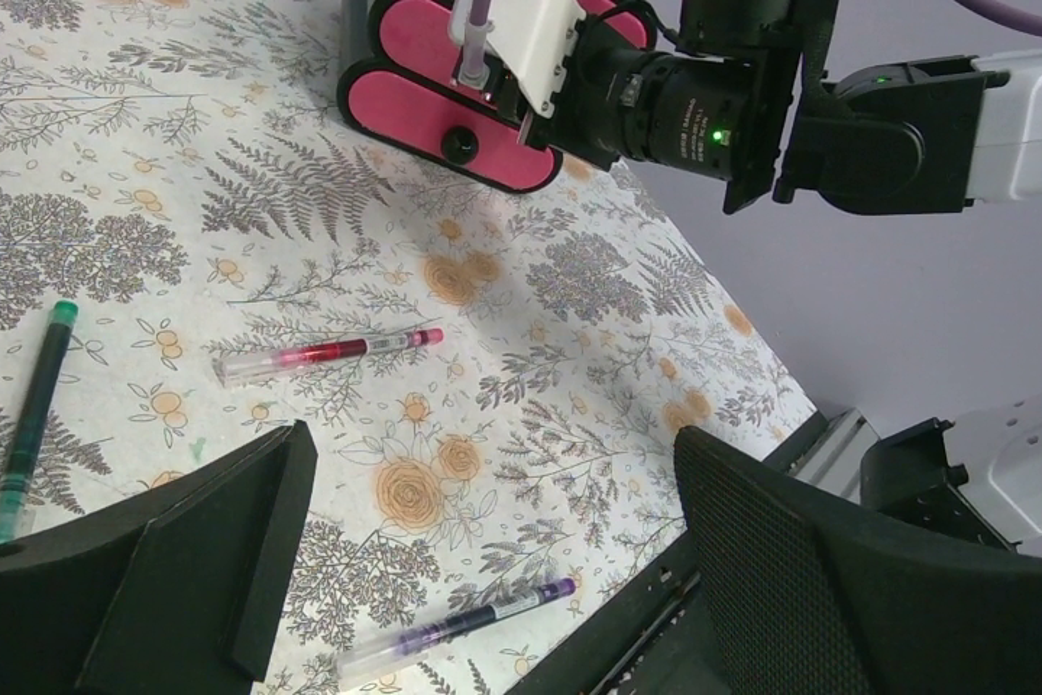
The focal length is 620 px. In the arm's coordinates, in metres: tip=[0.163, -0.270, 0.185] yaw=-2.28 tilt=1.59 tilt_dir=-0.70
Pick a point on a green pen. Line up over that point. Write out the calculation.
Green pen: pixel (3, 521)
Where the gripper would land: (273, 628)
Gap right in the picture: about -0.106 m
Gap up in the picture: about 0.016 m
Picture right, in the arm's axes = (cos(yaw), sin(yaw)) = (cos(-2.28), sin(-2.28)) = (-0.651, -0.759)
Picture up, in the arm's axes = (-sin(yaw), cos(yaw)) = (0.759, -0.651)
Move = gap right * picture right + gap up * picture up = -0.106 * (-0.651, -0.759) + 0.016 * (0.759, -0.651) = (0.081, 0.070) m
Target = tip + move = (0.163, -0.270) + (0.081, 0.070) = (0.244, -0.200) m
Length of the move = sqrt(0.081^2 + 0.070^2) = 0.107 m
Lined up to begin with (within 0.02 m)? 0.107 >= 0.02, so no
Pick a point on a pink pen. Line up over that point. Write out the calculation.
Pink pen: pixel (251, 368)
Where the gripper would land: (273, 628)
Gap right in the picture: about -0.043 m
Gap up in the picture: about 0.117 m
Picture right, in the arm's axes = (cos(yaw), sin(yaw)) = (cos(-2.28), sin(-2.28)) = (-0.651, -0.759)
Picture up, in the arm's axes = (-sin(yaw), cos(yaw)) = (0.759, -0.651)
Move = gap right * picture right + gap up * picture up = -0.043 * (-0.651, -0.759) + 0.117 * (0.759, -0.651) = (0.117, -0.044) m
Target = tip + move = (0.163, -0.270) + (0.117, -0.044) = (0.280, -0.314) m
Length of the move = sqrt(0.117^2 + (-0.044)^2) = 0.125 m
Lined up to begin with (within 0.02 m)? 0.125 >= 0.02, so no
